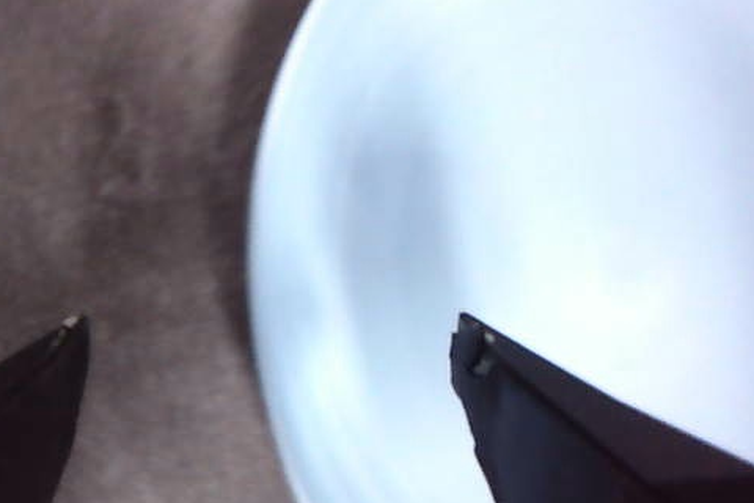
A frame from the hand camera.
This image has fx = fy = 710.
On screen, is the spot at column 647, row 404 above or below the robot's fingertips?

below

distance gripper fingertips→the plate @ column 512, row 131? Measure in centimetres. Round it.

8

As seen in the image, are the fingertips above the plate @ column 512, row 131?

no

